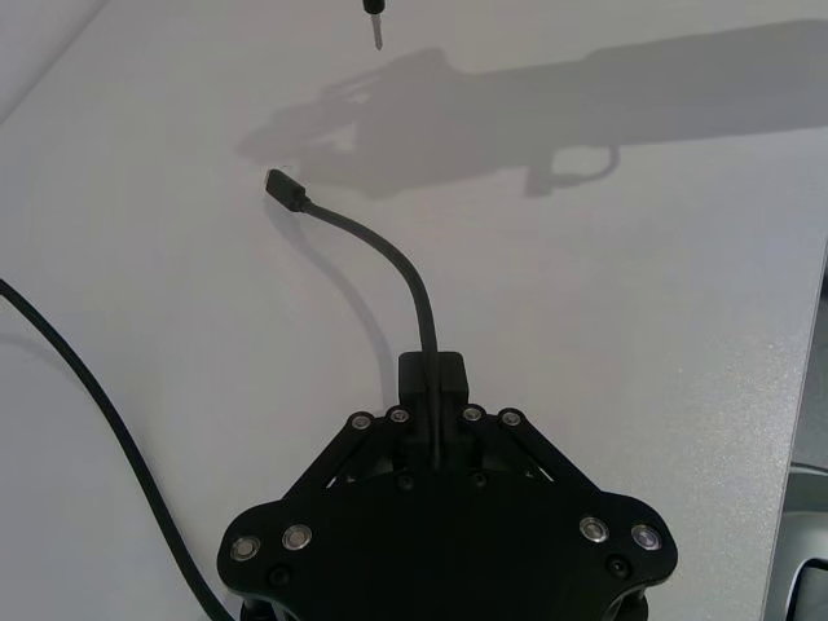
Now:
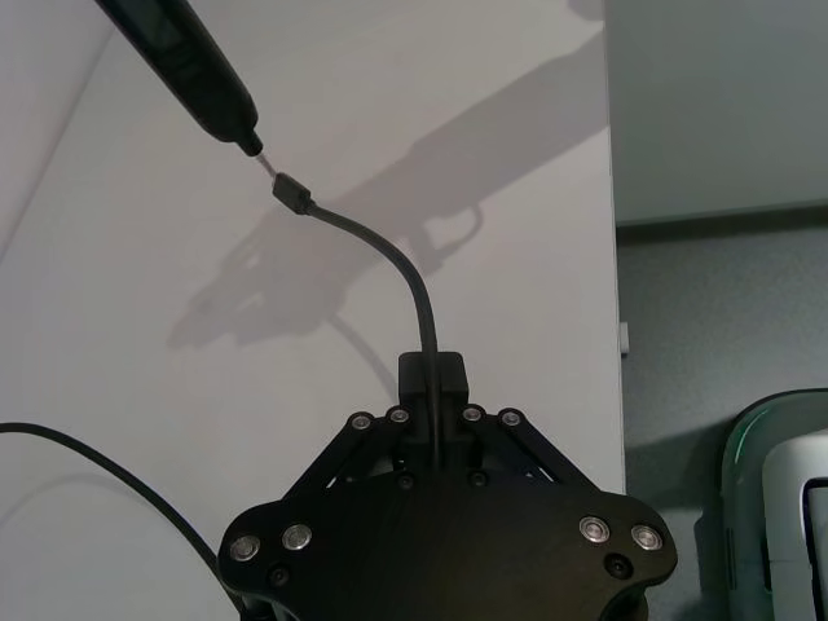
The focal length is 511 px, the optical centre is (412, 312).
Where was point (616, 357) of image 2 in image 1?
[795, 373]
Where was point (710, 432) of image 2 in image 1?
hidden
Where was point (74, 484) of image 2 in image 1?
[114, 322]
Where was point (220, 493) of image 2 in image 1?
[277, 382]
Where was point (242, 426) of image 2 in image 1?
[318, 316]
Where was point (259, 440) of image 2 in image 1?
[334, 338]
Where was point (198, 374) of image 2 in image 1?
[278, 246]
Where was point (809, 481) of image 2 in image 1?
[810, 560]
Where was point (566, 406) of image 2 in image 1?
[719, 410]
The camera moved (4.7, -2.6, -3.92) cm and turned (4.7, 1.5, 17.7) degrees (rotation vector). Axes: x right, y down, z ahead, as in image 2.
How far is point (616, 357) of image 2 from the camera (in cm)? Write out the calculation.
In image 1: (795, 373)
Lens distortion: small
Corrected for the turn = (795, 373) rotated by (-4.7, -1.5, -17.7) degrees = (783, 298)
Parallax in x = 783 − 616 = 167 px
Pixels from centre = 783 − 412 = 371 px
Depth = (focal length × move right − pixels from centre × move ahead) ÷ parallax = (511 × 4.7 − 371 × (-3.92)) ÷ 167 = (2401.7 − (-1454.32)) ÷ 167 = 3856.02 ÷ 167 = 23.1 cm
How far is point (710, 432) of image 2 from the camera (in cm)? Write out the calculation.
In image 1: hidden, so can't triangulate
Estimated depth ≈ 97.6 cm
